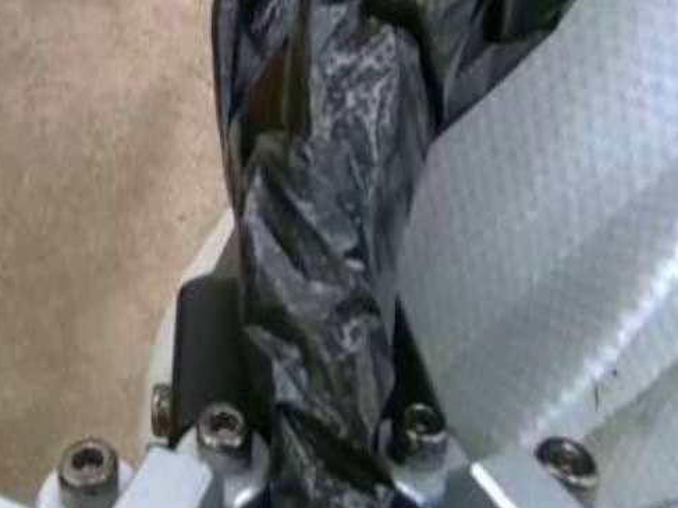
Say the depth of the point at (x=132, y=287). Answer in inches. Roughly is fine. 20
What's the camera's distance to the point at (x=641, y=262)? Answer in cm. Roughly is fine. 16
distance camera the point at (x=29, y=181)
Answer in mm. 516
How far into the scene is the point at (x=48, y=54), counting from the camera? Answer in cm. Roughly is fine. 58
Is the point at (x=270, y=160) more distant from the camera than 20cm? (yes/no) no
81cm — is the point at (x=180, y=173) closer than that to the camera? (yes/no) yes
